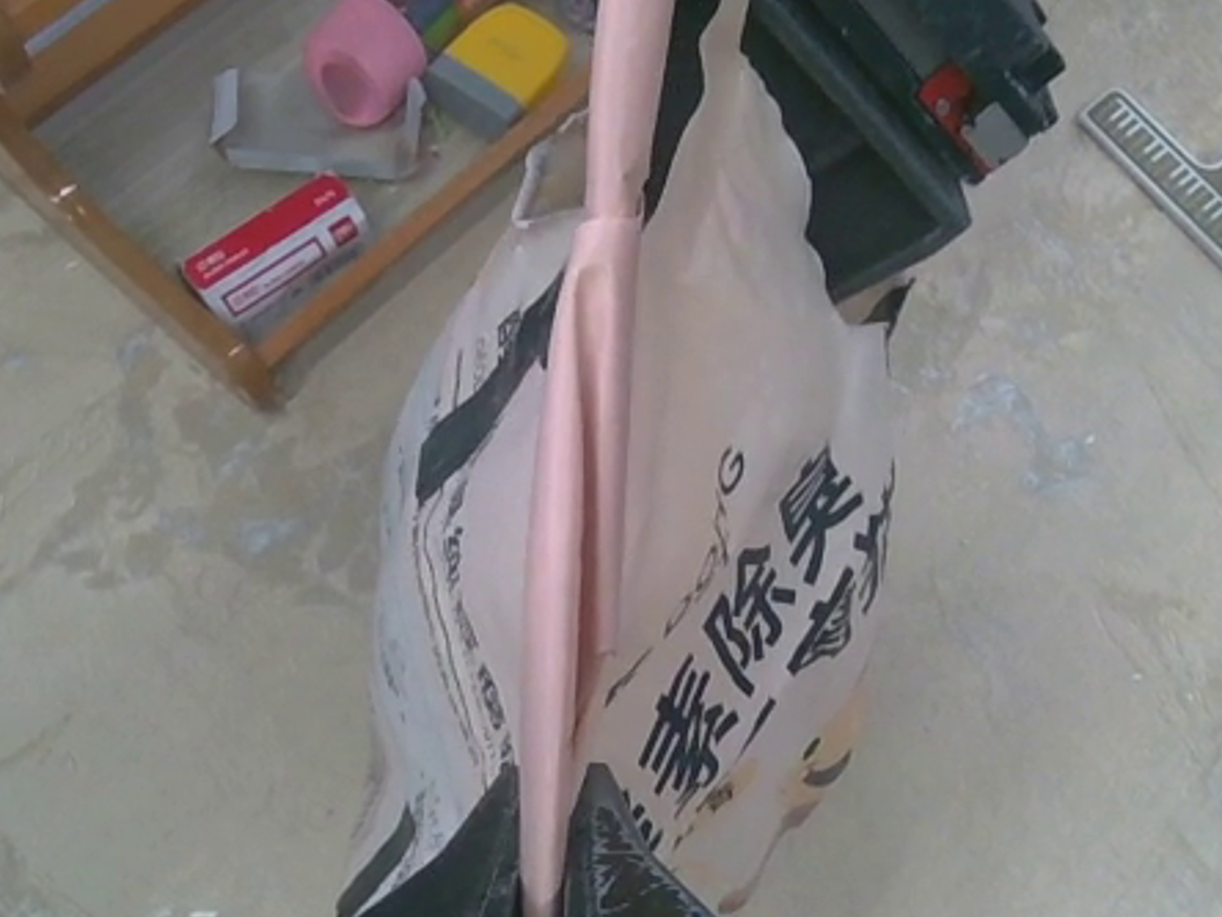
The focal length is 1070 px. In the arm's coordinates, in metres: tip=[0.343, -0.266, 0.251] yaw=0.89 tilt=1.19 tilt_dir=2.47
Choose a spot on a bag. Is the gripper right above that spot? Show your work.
Bag: pixel (705, 678)
Going straight down, the gripper lands at: (554, 787)
Offset right in the picture ~ 0.022 m
Offset up in the picture ~ 0.019 m
Picture right, in the arm's axes = (cos(yaw), sin(yaw)) = (cos(0.89), sin(0.89)) = (0.629, 0.777)
Picture up, in the arm's axes = (-sin(yaw), cos(yaw)) = (-0.777, 0.629)
Move = offset right * picture right + offset up * picture up = 0.022 * (0.629, 0.777) + 0.019 * (-0.777, 0.629) = (-0.001, 0.029) m
New position = tip + move = (0.343, -0.266) + (-0.001, 0.029) = (0.342, -0.237) m
Length of the move = sqrt((-0.001)**2 + 0.029**2) = 0.029 m
Lined up (within 0.02 m)? 0.029 >= 0.02, so no
